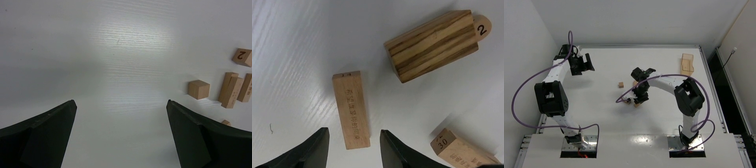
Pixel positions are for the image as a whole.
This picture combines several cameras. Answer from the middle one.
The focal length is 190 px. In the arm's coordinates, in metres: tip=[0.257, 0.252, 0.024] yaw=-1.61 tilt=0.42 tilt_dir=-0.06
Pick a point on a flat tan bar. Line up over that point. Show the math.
Flat tan bar: pixel (351, 109)
Going straight down, the gripper lands at: (352, 117)
Error right in the picture ≈ 0.000 m
Error up in the picture ≈ 0.008 m
Picture right, in the arm's axes = (cos(yaw), sin(yaw)) = (cos(-1.61), sin(-1.61)) = (-0.039, -0.999)
Picture up, in the arm's axes = (-sin(yaw), cos(yaw)) = (0.999, -0.039)
Move = error right × picture right + error up × picture up = 0.000 × (-0.039, -0.999) + 0.008 × (0.999, -0.039) = (0.008, 0.000) m
New position = tip + move = (0.257, 0.252) + (0.008, 0.000) = (0.265, 0.252) m
Distance to move = √(0.008² + 0.000²) = 0.008 m
Lined up to begin with (within 0.02 m)? 0.008 < 0.02, so yes
